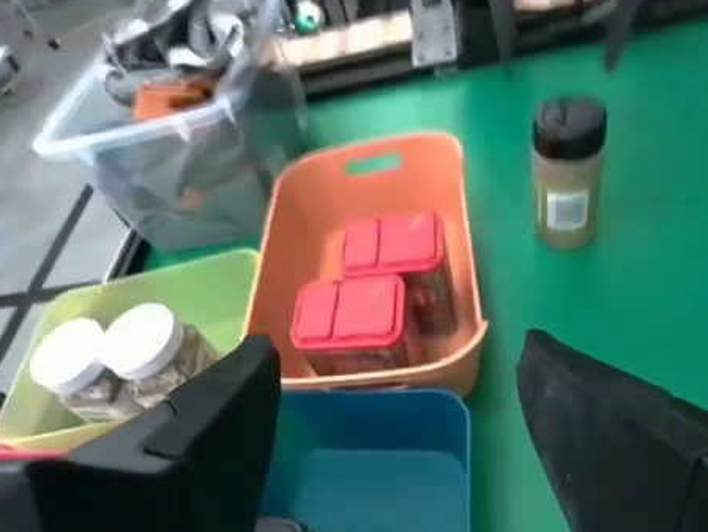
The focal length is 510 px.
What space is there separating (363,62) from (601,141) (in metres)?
0.43

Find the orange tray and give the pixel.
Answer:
(462,240)

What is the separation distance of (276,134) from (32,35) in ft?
18.15

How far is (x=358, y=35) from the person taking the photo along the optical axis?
28.24 inches

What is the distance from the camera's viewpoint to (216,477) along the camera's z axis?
0.228 ft

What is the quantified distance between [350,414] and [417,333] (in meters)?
0.07

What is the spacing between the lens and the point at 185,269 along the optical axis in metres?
0.41

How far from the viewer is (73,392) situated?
0.30 metres

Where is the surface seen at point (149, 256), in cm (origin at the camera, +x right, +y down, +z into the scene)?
(-21.2, -1.0, 52.4)

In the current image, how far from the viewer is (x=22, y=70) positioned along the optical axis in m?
4.34

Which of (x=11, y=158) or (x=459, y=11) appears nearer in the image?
(x=459, y=11)

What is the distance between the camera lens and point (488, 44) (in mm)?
592

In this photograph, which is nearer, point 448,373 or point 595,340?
point 448,373

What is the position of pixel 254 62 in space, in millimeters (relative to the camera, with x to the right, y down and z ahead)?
(-85, -175, 438)

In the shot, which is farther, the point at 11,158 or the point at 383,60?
the point at 11,158

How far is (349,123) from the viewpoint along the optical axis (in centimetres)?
58.8

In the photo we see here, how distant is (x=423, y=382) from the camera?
281 mm

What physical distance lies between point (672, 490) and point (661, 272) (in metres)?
0.34
